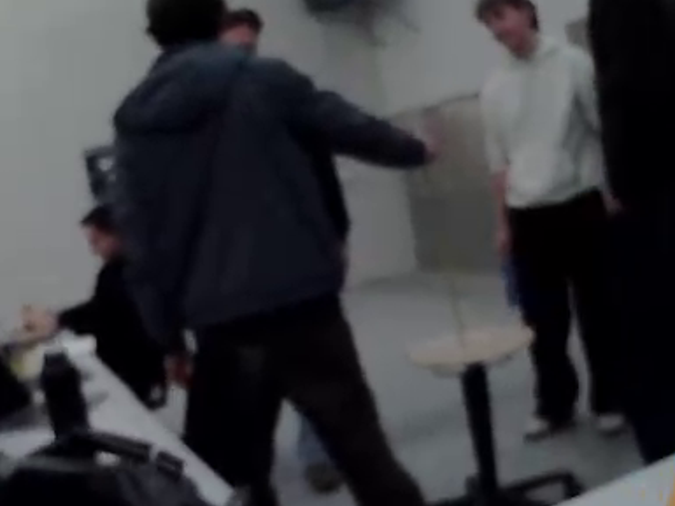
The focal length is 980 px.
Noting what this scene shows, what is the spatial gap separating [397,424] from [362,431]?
197.2 centimetres

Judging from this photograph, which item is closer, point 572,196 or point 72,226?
point 572,196

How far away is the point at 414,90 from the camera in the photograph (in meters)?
7.659

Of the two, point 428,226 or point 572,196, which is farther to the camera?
point 428,226

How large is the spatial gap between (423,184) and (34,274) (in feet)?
10.821

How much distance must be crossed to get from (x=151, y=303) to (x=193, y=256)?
0.484ft

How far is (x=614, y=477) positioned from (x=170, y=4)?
6.797 feet

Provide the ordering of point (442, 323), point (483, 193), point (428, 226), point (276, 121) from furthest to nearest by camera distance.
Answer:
point (428, 226) → point (483, 193) → point (442, 323) → point (276, 121)

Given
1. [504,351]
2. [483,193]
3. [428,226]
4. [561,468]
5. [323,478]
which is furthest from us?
[428,226]

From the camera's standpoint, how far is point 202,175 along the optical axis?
2138 mm

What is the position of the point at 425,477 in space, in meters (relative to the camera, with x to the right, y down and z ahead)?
(0.319, 0.807, 3.426)

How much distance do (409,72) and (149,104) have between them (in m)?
5.770

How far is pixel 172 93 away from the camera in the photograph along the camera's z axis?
2.137 meters

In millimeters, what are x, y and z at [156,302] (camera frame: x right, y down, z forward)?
(-405, 109, 2156)

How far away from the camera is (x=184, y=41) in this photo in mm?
2384

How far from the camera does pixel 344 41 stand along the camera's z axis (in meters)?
7.753

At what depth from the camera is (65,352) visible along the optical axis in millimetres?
1623

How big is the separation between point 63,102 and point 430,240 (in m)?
3.202

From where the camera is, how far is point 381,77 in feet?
26.405

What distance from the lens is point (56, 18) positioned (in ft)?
20.542

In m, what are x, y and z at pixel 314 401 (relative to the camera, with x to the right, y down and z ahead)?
(-0.052, 0.340, 2.212)

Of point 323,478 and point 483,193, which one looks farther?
point 483,193

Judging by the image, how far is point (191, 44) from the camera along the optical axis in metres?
2.374
